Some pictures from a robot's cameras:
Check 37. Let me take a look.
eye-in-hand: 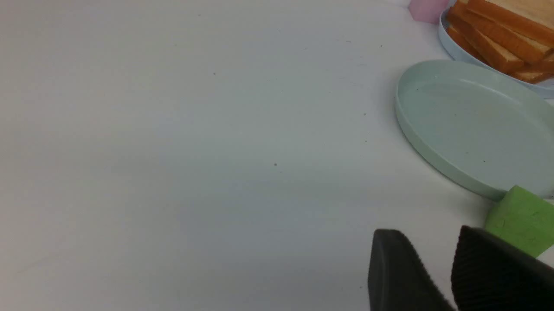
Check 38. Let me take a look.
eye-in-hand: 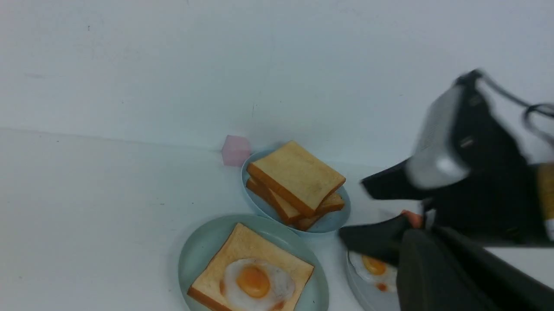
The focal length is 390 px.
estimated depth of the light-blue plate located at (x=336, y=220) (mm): 619
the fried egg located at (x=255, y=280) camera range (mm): 423
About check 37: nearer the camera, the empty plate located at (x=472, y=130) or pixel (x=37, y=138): pixel (x=37, y=138)
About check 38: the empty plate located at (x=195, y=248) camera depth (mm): 482
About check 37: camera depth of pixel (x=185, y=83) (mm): 350
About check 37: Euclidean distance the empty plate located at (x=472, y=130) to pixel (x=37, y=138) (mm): 373
